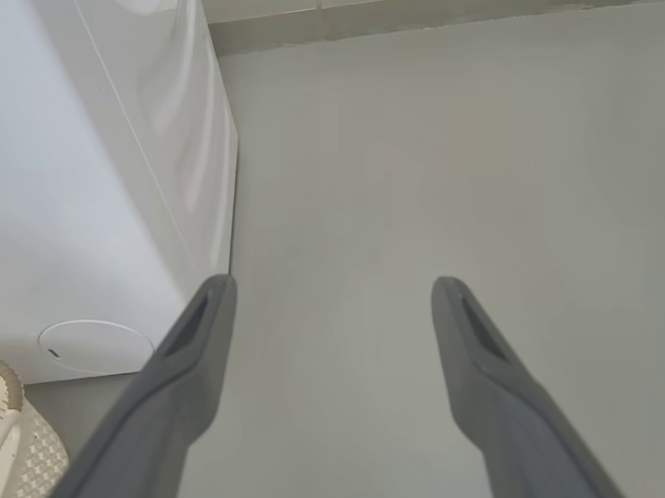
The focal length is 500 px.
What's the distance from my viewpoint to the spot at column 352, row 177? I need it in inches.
Estimated at 30.6 in.
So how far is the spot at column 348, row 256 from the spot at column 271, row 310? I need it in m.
Close to 0.128 m.
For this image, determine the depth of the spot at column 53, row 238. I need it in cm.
The spot at column 53, row 238 sits about 38.2 cm away.
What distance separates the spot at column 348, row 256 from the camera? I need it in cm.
It's about 66.7 cm away.
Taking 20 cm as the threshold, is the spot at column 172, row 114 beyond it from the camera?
yes
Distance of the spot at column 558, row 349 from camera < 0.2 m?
no
